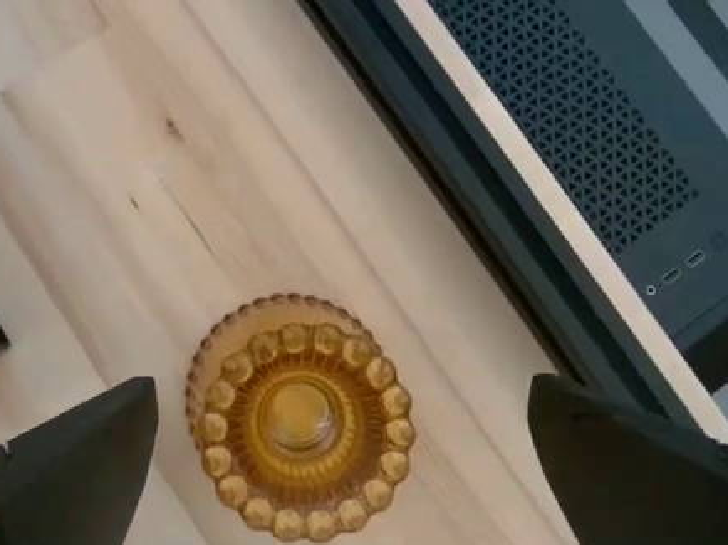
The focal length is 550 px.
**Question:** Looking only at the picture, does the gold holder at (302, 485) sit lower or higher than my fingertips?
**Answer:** In the picture, the gold holder at (302, 485) appears lower than the fingertips.

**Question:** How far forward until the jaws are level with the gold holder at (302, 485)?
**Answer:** The remaining forward travel before the fingers are even with the gold holder at (302, 485) is 0.8 in.

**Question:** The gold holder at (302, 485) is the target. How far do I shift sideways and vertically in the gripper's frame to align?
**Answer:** The in-plane displacement from the gripper axis to the gold holder at (302, 485) amounts to 0.3 in to the left and 1.5 in down.

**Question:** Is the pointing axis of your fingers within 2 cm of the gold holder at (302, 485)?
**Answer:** no

